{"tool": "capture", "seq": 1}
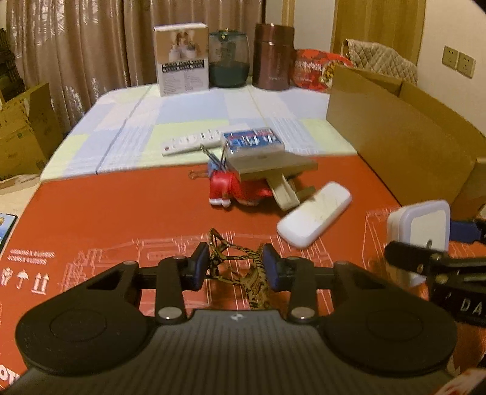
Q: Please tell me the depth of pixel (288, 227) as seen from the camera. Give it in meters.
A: Approx. 0.220 m
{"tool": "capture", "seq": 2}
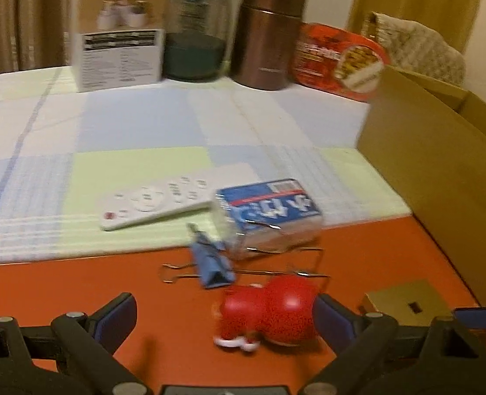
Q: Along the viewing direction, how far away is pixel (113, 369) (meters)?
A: Approx. 0.064 m
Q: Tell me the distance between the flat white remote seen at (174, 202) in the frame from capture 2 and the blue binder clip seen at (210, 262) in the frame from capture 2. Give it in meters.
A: Approx. 0.069 m
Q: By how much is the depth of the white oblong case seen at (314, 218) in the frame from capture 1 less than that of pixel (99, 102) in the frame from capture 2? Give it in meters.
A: 0.179 m
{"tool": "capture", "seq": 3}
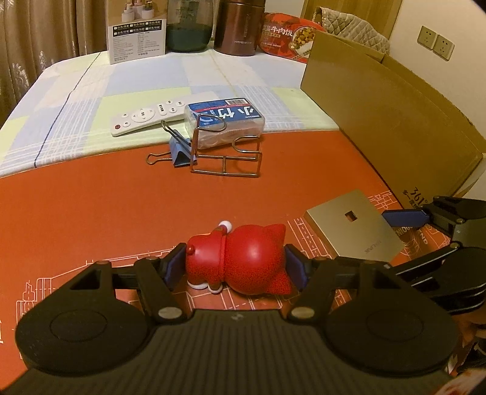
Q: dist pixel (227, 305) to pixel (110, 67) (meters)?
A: Approx. 0.487 m
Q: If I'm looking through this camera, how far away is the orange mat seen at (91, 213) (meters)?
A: Approx. 0.173 m
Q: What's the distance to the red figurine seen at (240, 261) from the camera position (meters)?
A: Approx. 0.123 m
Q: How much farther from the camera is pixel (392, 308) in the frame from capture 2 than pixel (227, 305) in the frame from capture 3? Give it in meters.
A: 0.071 m
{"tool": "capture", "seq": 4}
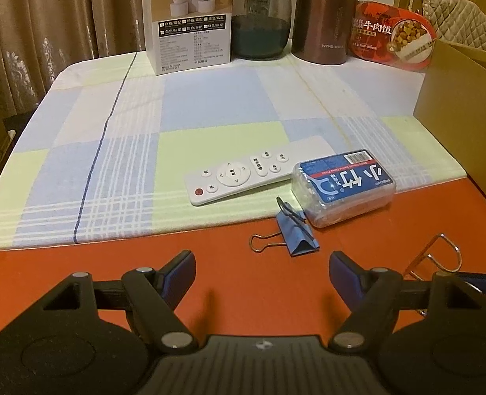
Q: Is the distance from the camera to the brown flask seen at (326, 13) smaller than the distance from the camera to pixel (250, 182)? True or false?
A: False
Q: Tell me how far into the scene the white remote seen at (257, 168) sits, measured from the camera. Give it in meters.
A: Approx. 0.266 m
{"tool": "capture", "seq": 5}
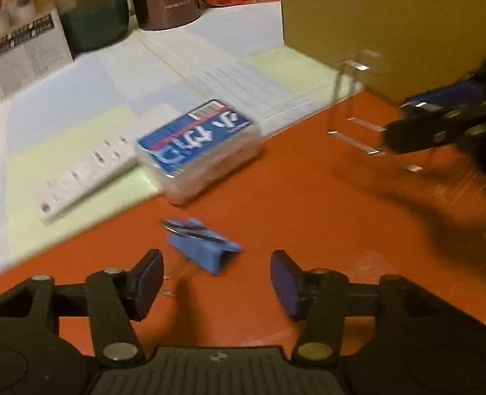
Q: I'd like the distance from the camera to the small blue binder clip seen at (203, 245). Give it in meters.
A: Approx. 0.192 m
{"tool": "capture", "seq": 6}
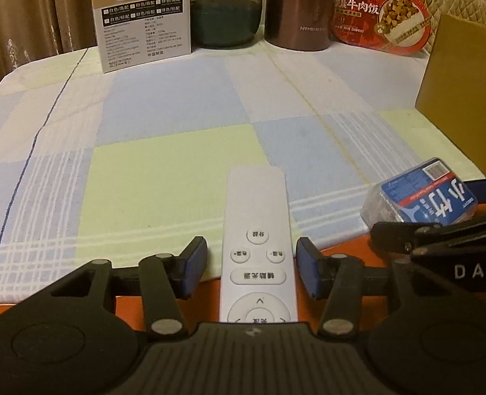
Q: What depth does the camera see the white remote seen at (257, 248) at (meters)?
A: Approx. 0.154 m
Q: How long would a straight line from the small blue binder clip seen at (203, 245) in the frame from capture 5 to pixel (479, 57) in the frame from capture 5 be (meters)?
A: Approx. 0.243 m
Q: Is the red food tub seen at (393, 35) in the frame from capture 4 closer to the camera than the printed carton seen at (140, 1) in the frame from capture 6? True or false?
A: False
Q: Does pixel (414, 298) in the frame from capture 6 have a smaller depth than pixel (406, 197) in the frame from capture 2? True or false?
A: True
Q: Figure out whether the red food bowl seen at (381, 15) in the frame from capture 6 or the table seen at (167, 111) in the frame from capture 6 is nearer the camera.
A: The table
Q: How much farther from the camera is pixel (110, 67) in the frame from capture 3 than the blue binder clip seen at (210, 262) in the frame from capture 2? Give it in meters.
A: 0.147 m
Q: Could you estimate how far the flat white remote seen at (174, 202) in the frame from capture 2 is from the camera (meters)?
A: Approx. 0.266 m
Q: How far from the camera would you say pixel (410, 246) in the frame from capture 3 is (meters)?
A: Approx. 0.199 m
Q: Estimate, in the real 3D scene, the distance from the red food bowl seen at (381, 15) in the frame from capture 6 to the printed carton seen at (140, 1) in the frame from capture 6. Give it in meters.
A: Approx. 0.398 m
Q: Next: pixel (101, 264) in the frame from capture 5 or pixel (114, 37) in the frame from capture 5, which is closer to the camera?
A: Pixel (101, 264) in the frame from capture 5
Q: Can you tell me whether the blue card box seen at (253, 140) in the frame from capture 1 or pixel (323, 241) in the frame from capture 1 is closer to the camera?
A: Pixel (323, 241) in the frame from capture 1
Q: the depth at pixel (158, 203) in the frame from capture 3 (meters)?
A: Approx. 0.193 m
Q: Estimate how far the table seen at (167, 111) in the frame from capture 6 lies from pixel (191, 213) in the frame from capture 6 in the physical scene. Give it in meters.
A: Approx. 0.133 m
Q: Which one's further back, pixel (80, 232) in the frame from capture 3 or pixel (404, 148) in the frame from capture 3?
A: Pixel (404, 148) in the frame from capture 3
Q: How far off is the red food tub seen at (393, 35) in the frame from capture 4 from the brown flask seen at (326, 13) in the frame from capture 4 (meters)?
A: Approx. 0.171 m
